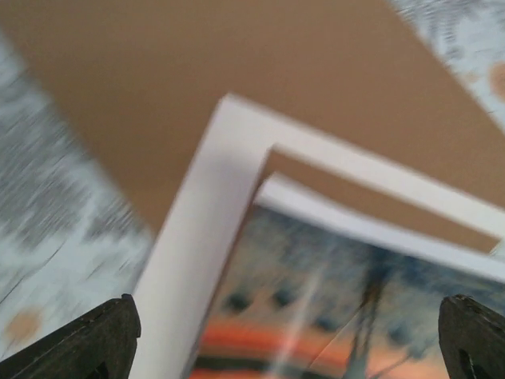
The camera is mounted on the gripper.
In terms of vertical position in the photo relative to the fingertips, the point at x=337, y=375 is further down.
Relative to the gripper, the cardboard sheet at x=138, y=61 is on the left.
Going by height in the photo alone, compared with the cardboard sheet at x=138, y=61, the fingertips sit lower.
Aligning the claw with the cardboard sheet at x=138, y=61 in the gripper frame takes 11.9 centimetres to the left and 4.9 centimetres up.
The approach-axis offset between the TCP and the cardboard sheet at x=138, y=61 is 22.2 centimetres.
